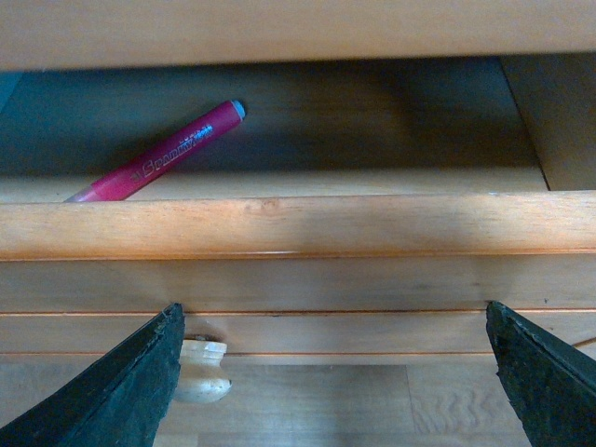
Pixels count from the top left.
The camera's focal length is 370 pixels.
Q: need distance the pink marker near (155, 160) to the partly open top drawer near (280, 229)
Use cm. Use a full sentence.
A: The distance of the pink marker near (155, 160) from the partly open top drawer near (280, 229) is about 16.6 cm.
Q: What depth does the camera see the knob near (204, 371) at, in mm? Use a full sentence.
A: The knob near (204, 371) sits 108 mm from the camera.
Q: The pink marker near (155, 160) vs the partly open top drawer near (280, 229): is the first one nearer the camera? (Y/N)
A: N
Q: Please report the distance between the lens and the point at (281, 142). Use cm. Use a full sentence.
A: The distance between the lens and the point at (281, 142) is 22.7 cm.
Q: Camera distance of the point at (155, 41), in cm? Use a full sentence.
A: The point at (155, 41) is at a depth of 8.4 cm.
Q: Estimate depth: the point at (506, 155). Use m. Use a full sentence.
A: Relative to the camera, the point at (506, 155) sits at a depth of 0.217 m.
